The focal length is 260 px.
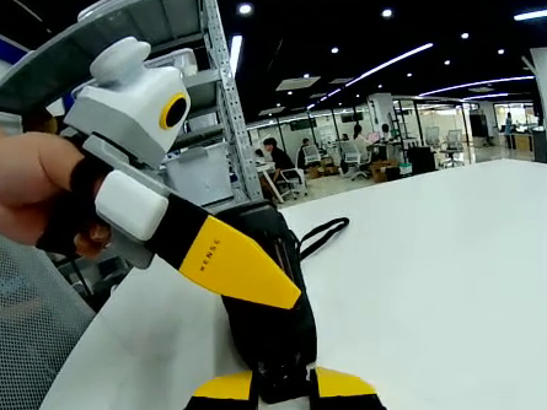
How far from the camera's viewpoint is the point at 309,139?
543.9 centimetres

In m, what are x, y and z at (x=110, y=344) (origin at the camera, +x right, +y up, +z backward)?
(-0.151, -0.118, -0.177)

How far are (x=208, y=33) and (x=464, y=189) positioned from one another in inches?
63.42

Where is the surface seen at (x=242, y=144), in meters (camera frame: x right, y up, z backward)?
(-0.114, 0.228, -0.948)

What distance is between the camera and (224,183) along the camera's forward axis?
3.851 feet

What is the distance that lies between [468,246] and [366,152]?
484.0cm

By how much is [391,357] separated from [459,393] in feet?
0.14

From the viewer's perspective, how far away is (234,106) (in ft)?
3.00

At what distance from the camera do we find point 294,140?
5.47 metres

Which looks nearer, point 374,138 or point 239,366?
point 239,366

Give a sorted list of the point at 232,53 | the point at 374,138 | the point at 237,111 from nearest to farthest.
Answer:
the point at 237,111, the point at 232,53, the point at 374,138

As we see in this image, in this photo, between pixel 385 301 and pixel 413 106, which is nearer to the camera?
pixel 385 301

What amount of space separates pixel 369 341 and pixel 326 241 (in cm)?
17.5

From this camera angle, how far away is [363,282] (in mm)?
190

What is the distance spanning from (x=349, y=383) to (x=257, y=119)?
19.065 feet

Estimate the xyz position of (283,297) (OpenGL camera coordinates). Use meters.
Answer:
(0.004, -0.041, -0.109)

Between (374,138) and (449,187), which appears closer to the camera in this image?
(449,187)

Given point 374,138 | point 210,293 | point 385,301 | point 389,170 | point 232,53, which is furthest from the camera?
point 374,138

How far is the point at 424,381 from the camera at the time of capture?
85 millimetres

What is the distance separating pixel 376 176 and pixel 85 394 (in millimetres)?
4475

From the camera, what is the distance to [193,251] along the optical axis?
10.5 centimetres

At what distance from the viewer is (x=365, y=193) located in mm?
508

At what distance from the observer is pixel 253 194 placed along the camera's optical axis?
97.5 cm
